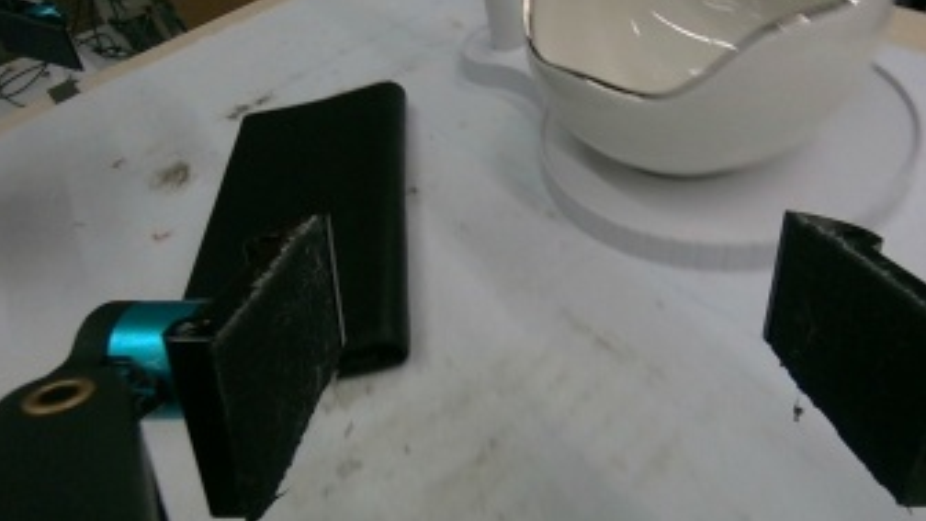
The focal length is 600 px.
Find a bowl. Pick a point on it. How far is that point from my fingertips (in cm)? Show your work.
Where the fingertips would meet: at (553, 318), depth ≈ 11.2 cm
Bowl: at (698, 50), depth ≈ 27.6 cm
Ahead = object depth - fingertip depth = 27.6 - 11.2 = 16.4 cm
Right of the fingertips ≈ 8.0 cm
Down from the fingertips ≈ -11.4 cm
Total distance = √(ahead² + right² + down²) = √(16.4² + 8.0² + (-11.4)²) = 21.5 cm
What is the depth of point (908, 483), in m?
0.077
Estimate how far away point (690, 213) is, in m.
0.241
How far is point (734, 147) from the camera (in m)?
0.216
